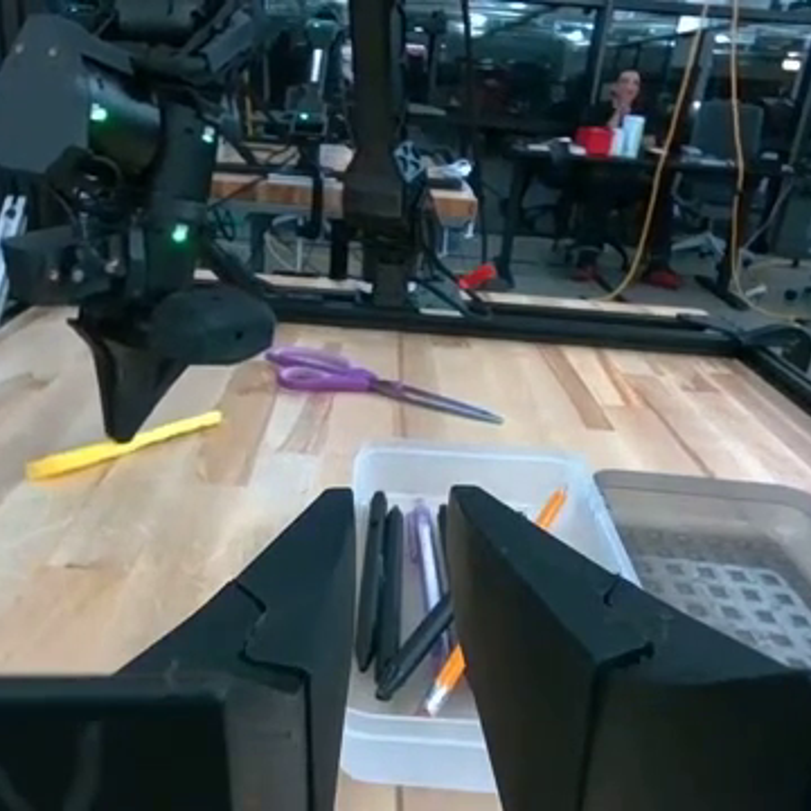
In the pointing direction, the distance still to close between the jaws and the yellow marker at (64, 462) is 320 millimeters.
The yellow marker at (64, 462) lies to the gripper's left.
